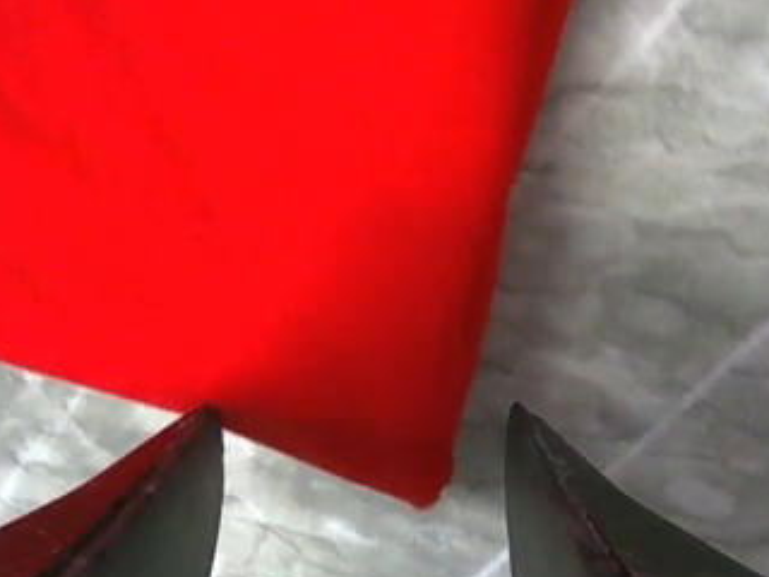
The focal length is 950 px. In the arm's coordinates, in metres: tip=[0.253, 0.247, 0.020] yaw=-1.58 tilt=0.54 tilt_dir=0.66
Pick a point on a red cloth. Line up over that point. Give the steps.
Red cloth: at (111, 68)
Going straight down, the gripper lands at: (370, 420)
Offset right in the image ≈ -0.038 m
Offset up in the image ≈ 0.054 m
Image right, in the arm's axes = (cos(yaw), sin(yaw)) = (cos(-1.58), sin(-1.58)) = (-0.009, -1.000)
Image up, in the arm's axes = (-sin(yaw), cos(yaw)) = (1.000, -0.009)
Move = offset right × image right + offset up × image up = -0.038 × (-0.009, -1.000) + 0.054 × (1.000, -0.009) = (0.054, 0.038) m
Target = tip + move = (0.253, 0.247) + (0.054, 0.038) = (0.307, 0.285) m
Distance to move = √(0.054² + 0.038²) = 0.066 m
Lined up before the move (within 0.02 m)? 0.066 ≥ 0.02, so no
